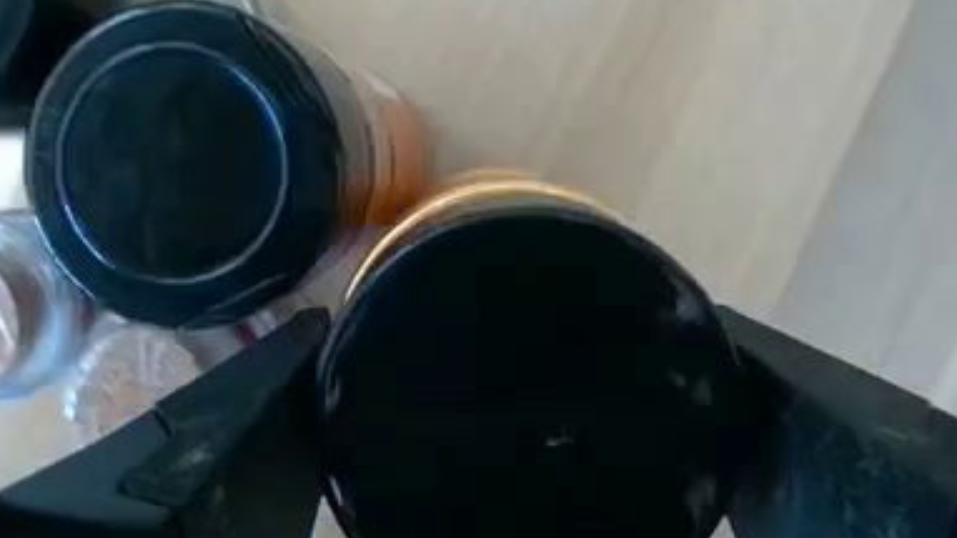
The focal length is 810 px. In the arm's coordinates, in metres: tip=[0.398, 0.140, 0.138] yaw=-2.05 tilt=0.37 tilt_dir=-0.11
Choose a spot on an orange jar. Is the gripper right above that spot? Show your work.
Orange jar: at (527, 409)
Where the gripper would land: (516, 343)
Error right in the picture ≈ 0.002 m
Error up in the picture ≈ -0.002 m
Picture right, in the arm's axes = (cos(yaw), sin(yaw)) = (cos(-2.05), sin(-2.05)) = (-0.461, -0.887)
Picture up, in the arm's axes = (-sin(yaw), cos(yaw)) = (0.887, -0.461)
Move = error right × picture right + error up × picture up = 0.002 × (-0.461, -0.887) + (-0.002) × (0.887, -0.461) = (-0.003, -0.001) m
Target = tip + move = (0.398, 0.140) + (-0.003, -0.001) = (0.395, 0.139) m
Distance to move = √((-0.003)² + (-0.001)²) = 0.003 m
Lined up (within 0.02 m)? 0.003 < 0.02, so yes
